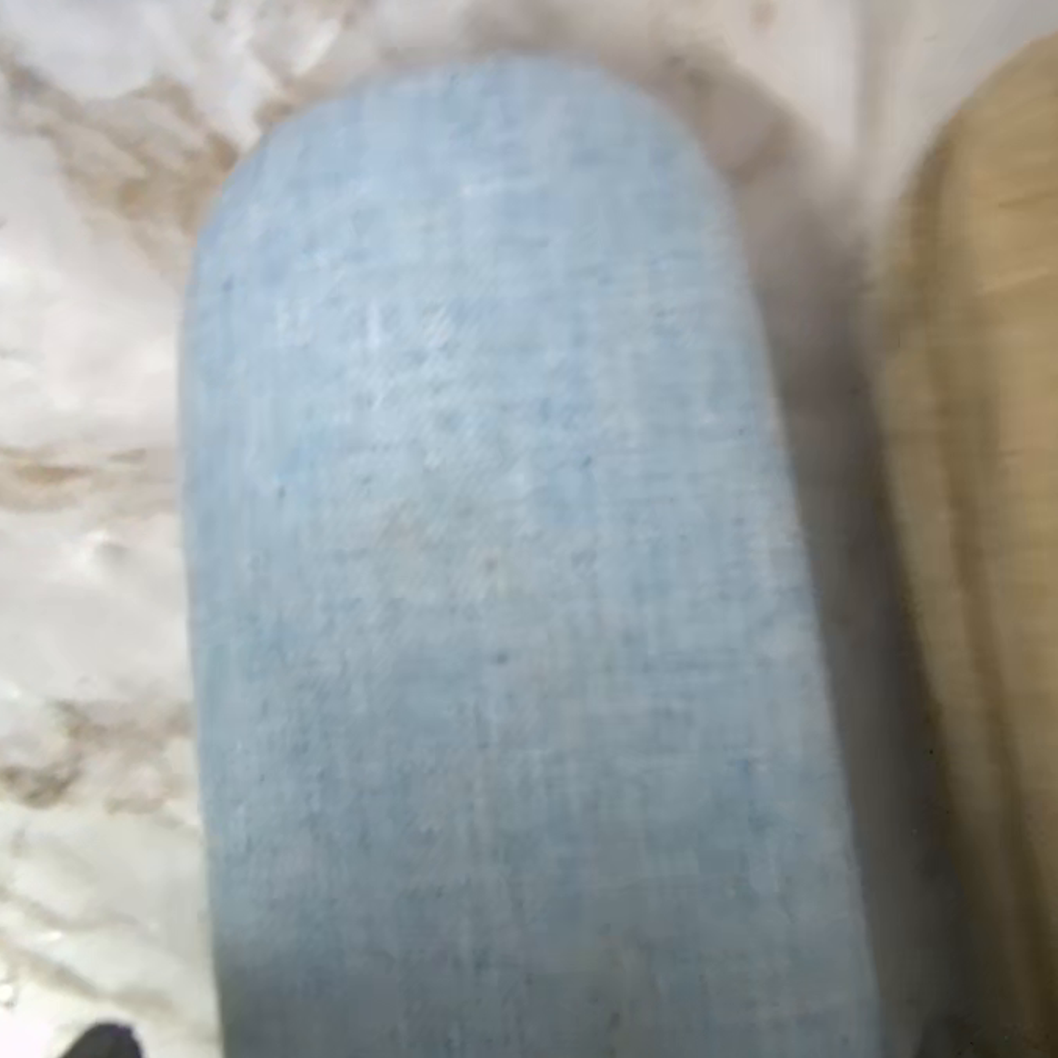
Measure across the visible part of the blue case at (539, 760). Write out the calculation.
Actual span ~ 5.4 cm
Edges: (202, 796), (832, 729)
Span in pixels = sqrt((832 - 202)**2 + (796 - 729)**2) = 634 px
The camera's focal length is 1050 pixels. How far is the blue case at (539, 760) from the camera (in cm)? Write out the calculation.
Distance from the camera = focal length * actual span / span in pixels = 1050 * 5.4 / 634 = 8.9 cm
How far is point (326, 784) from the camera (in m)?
0.09
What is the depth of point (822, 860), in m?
0.09
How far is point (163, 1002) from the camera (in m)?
0.12
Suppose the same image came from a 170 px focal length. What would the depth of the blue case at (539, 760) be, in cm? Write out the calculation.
Distance from the camera = focal length * actual span / span in pixels = 170 * 5.4 / 634 = 1.4 cm
